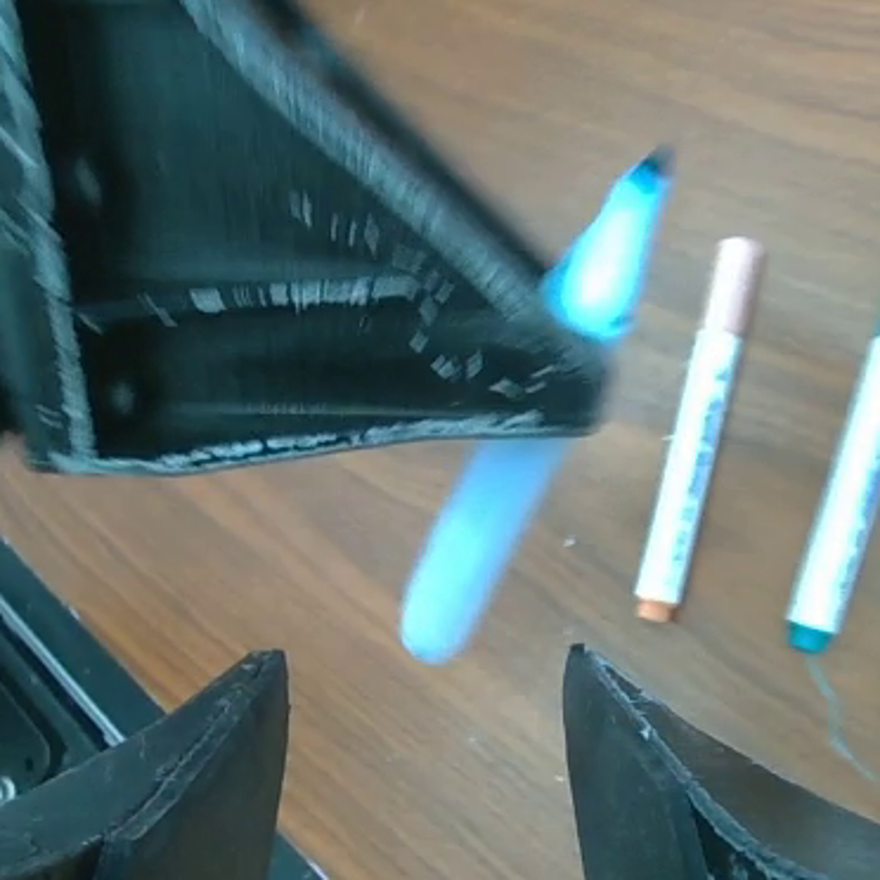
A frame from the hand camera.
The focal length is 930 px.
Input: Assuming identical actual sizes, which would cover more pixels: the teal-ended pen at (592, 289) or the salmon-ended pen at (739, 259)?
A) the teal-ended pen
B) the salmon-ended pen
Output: A)
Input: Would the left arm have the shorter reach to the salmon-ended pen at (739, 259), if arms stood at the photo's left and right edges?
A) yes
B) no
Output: B)
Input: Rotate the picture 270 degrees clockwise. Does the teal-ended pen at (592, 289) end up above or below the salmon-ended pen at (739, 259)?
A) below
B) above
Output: A)
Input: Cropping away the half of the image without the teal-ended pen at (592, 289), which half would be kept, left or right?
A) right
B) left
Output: A)
